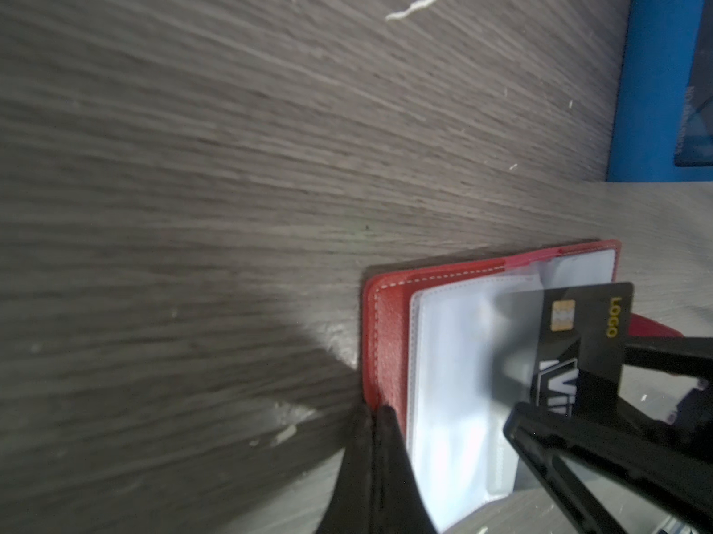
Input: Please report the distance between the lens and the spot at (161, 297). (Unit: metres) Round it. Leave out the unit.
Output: 0.06
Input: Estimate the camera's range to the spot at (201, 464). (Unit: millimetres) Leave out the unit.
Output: 74
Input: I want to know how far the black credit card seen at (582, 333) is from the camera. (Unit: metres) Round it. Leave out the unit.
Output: 0.11
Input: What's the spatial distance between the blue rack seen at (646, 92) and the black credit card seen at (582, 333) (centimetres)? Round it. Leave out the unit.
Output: 11
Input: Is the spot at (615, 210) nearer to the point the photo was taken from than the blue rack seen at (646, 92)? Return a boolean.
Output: False
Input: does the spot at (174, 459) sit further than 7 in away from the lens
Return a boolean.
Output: False
